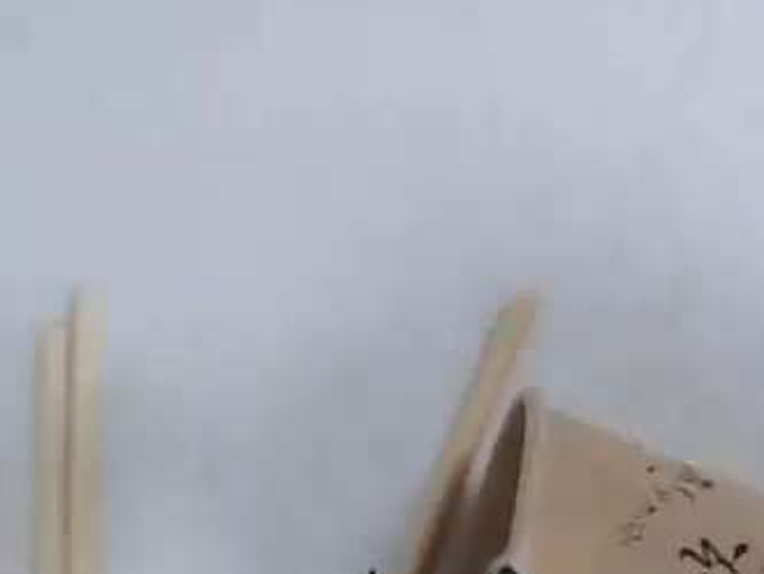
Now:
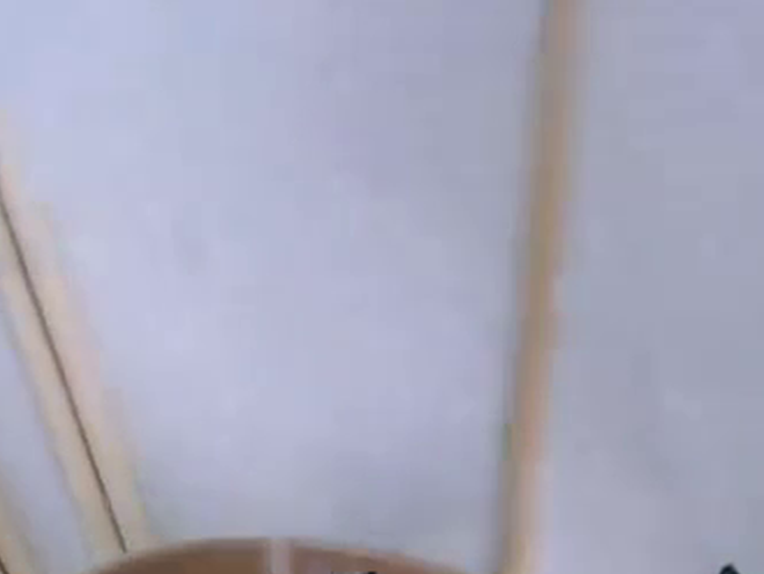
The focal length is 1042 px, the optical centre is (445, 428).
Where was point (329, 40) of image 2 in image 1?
[423, 342]
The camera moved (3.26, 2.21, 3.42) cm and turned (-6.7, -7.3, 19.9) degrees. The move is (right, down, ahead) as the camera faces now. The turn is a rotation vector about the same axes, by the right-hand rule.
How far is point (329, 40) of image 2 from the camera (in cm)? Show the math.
Match in image 1: (423, 342)
Lens distortion: small
With the camera's turn undone = (423, 342) rotated by (6.7, 7.3, -19.9) degrees = (504, 209)
Shift in x = 504 − 329 = 175 px
Pixels from centre = 504 − 445 = 59 px
Depth = (focal length × move right − pixels from centre × move ahead) / shift = (1042 × 3.26 − 59 × 3.42) / 175 = (3396.92 − 201.78) / 175 = 3195.14 / 175 = 18.3 cm
